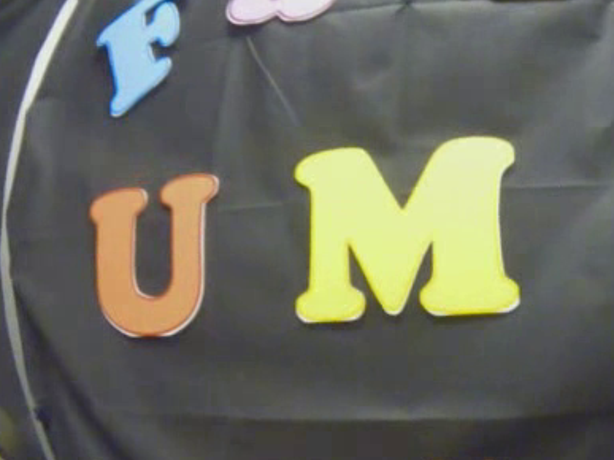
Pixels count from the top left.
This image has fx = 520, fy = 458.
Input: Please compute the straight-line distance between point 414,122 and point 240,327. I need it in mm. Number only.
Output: 474
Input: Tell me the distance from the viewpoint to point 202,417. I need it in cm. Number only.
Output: 88.2
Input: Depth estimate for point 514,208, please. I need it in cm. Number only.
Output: 73.7
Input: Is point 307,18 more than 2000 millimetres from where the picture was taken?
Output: no
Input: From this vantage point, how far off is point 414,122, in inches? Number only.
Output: 32.5
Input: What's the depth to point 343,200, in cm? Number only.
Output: 85.1
